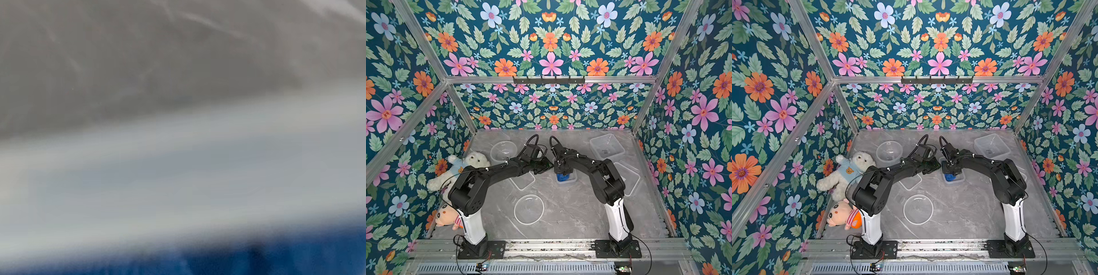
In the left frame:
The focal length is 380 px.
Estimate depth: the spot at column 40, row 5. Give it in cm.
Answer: 8.9 cm
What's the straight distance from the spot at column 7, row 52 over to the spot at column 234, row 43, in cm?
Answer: 5.6 cm
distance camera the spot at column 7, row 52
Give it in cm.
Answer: 8.9 cm
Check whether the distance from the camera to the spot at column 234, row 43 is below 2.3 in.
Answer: No
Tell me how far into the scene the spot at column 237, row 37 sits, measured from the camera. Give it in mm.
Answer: 99 mm
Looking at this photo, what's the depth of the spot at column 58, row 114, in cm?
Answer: 9.3 cm
